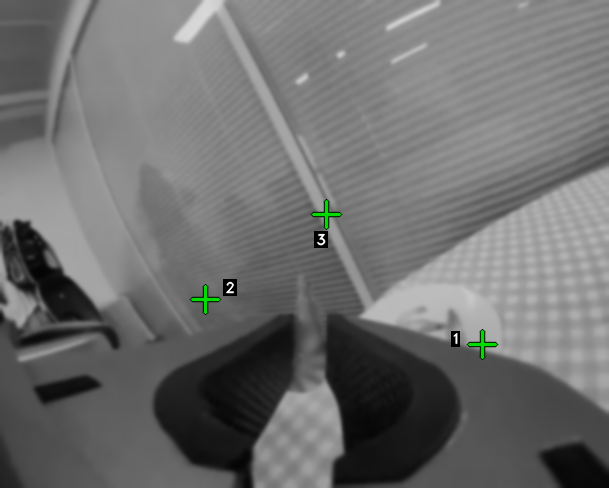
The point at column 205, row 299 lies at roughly 39 inches from the camera.
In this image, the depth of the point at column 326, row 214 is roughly 21 inches.
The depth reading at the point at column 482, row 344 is 6 inches.
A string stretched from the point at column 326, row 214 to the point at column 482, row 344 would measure 17 inches.
